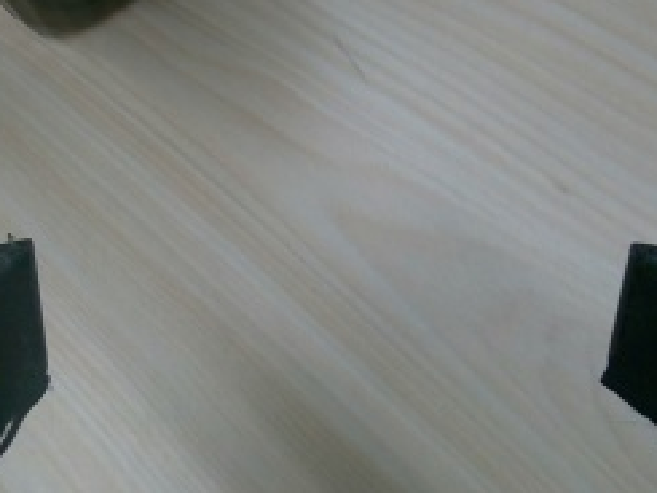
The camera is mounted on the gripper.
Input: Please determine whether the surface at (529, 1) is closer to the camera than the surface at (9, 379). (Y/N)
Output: N
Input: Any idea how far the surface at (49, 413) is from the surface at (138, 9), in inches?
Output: About 6.5 inches
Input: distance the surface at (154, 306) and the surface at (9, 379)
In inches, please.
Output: About 4.6 inches
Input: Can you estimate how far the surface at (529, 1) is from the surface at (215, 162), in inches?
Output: About 5.5 inches
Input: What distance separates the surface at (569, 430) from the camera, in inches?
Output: About 7.0 inches
